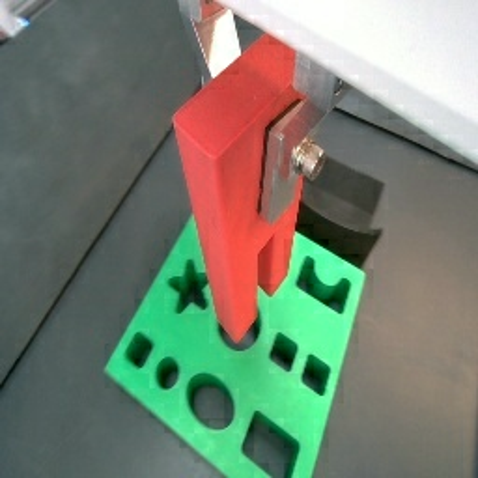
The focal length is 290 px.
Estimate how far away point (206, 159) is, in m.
0.111
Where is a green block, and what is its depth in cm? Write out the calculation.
Location: (174, 351)
Edges: (133, 319), (339, 376)
Size in pixels = √((339 − 133)² + (376 − 319)²) = 214 px
Actual size ≈ 23.7 cm
Depth = focal length × actual size / size in pixels = 290 × 23.7 / 214 = 32.1 cm
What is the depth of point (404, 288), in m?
0.407
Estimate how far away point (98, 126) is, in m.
0.435
